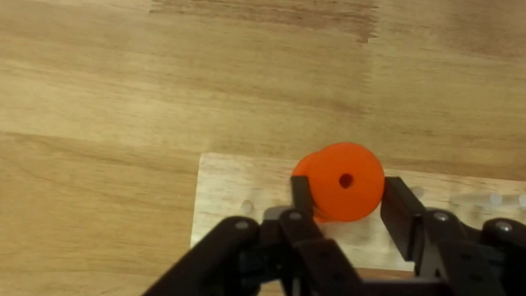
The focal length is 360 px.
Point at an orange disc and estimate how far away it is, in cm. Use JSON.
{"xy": [352, 200], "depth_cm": 15.8}
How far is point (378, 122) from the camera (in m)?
0.212
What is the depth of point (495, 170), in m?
0.214
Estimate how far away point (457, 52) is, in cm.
22.2
